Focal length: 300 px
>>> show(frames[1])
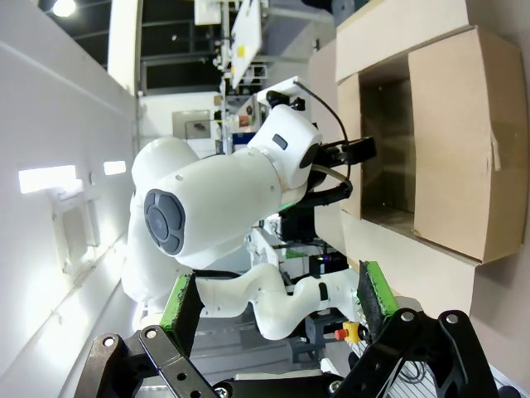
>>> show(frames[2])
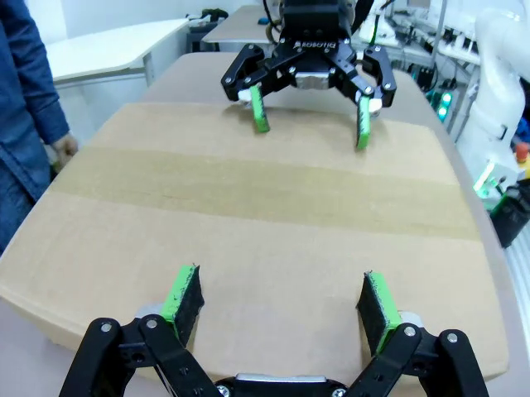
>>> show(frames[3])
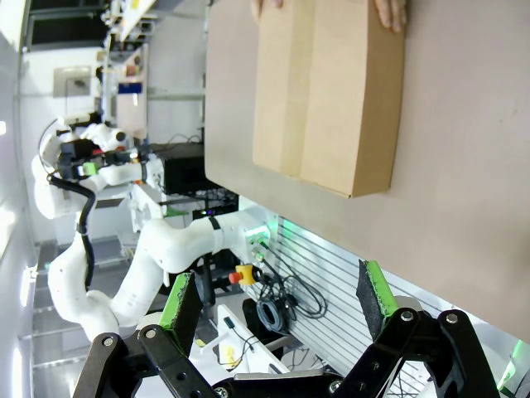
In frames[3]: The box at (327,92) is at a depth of 407 millimetres.
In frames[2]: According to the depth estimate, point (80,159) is 223 millimetres from the camera.
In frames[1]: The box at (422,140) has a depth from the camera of 341 millimetres.
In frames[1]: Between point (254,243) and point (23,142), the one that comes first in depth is point (23,142).
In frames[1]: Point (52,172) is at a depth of 2245 millimetres.
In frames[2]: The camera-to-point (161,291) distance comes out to 143 millimetres.
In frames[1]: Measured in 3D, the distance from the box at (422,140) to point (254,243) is 2397 millimetres.
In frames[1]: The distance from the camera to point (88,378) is 72 millimetres.
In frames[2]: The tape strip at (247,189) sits 204 millimetres from the camera.
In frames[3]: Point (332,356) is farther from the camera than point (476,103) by 511 millimetres.
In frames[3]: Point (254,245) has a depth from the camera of 968 millimetres.
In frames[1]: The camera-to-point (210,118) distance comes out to 6151 millimetres.
